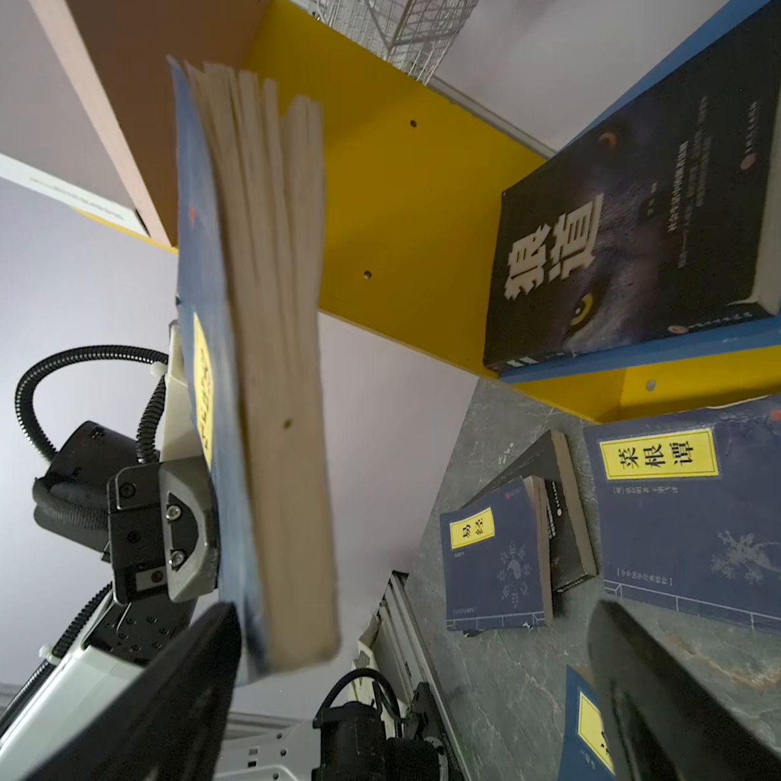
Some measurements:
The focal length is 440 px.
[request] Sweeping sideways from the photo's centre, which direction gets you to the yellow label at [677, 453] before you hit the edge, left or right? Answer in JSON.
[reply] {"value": "right"}
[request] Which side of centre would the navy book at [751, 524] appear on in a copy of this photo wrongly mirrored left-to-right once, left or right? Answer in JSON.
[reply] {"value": "left"}
